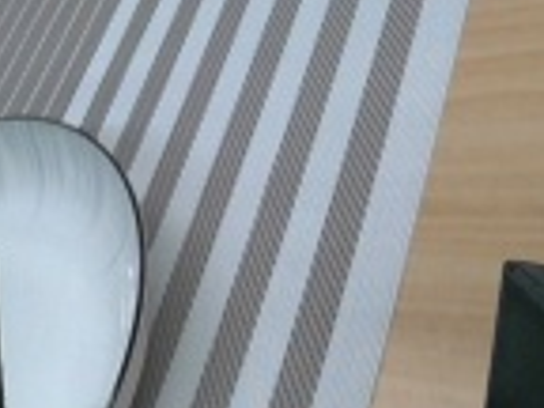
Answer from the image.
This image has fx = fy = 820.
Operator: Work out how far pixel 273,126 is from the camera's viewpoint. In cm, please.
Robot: Maybe 26.4 cm.
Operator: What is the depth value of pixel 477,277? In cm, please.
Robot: 20.3 cm from the camera.
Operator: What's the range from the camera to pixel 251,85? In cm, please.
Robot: About 28.1 cm.
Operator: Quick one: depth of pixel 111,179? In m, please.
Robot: It's roughly 0.239 m from the lens.
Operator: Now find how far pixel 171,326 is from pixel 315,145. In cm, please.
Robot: I'd say 6.9 cm.
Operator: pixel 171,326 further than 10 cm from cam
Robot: Yes.
